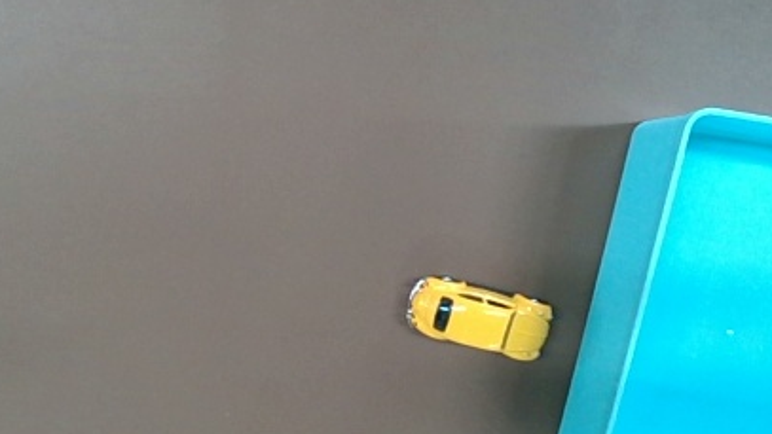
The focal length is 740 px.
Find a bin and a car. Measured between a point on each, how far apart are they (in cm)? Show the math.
Bin: at (746, 391), depth ≈ 57.4 cm
Car: at (478, 317), depth ≈ 54.2 cm
Gap in the image plane ≈ 22.9 cm
Depth gap = 57.4 − 54.2 = 3.2 cm
Straight-line distance = √(gap in the image plane² + depth gap²) = √(22.9² + 3.2²) = 23.1 cm
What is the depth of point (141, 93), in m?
0.555
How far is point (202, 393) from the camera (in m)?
0.596
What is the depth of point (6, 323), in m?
0.592
